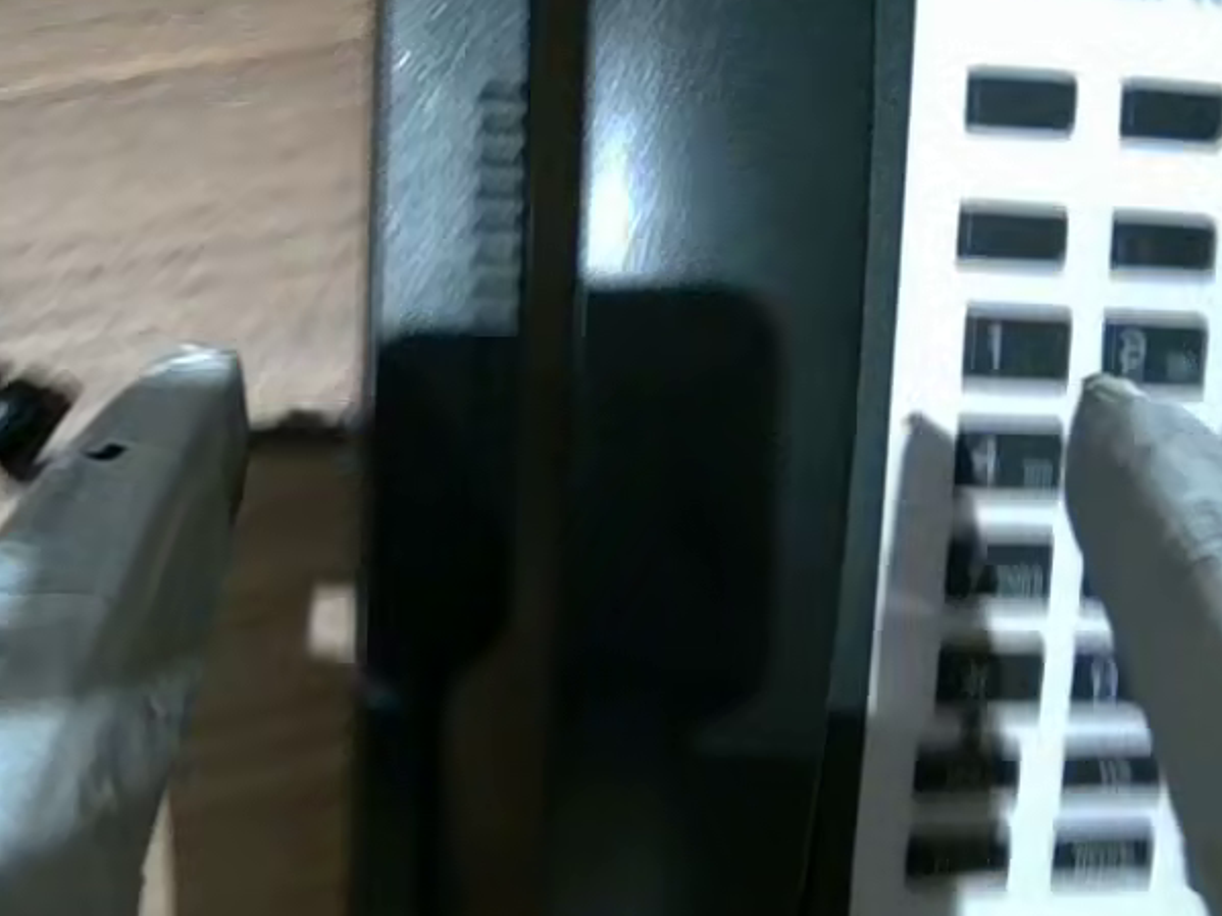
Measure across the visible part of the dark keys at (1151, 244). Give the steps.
Actual span ≈ 1.5 cm
Opposite edges: (1112, 244), (1212, 244)
Span in pixels = 1212 − 1112 = 100 px
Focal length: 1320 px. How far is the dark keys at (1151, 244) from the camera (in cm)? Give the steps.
Depth = focal length × actual span ÷ span in pixels = 1320 × 1.5 ÷ 100 = 19.8 cm
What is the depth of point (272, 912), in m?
0.218
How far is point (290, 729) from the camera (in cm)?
21.8
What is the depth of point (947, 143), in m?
0.179
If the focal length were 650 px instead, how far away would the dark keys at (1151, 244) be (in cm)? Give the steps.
Depth = focal length × actual span ÷ span in pixels = 650 × 1.5 ÷ 100 = 9.8 cm
